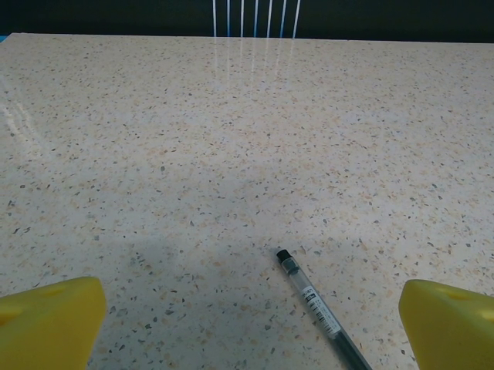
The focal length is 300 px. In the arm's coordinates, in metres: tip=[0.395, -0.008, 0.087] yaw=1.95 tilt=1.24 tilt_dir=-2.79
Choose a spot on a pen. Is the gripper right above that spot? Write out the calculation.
Pen: pixel (332, 327)
Spot straight below the gripper: (241, 359)
Gap right in the image ≈ 0.046 m
Gap up in the image ≈ 0.014 m
Image right, in the arm's axes = (cos(yaw), sin(yaw)) = (cos(1.95), sin(1.95)) = (-0.370, 0.929)
Image up, in the arm's axes = (-sin(yaw), cos(yaw)) = (-0.929, -0.370)
Move = gap right · image right + gap up · image up = 0.046 · (-0.370, 0.929) + 0.014 · (-0.929, -0.370) = (-0.030, 0.038) m
Goal = tip + move = (0.395, -0.008) + (-0.030, 0.038) = (0.365, 0.030) m
Distance to move = √((-0.030)² + 0.038²) = 0.048 m
Lined up (within 0.02 m)? 0.048 ≥ 0.02, so no
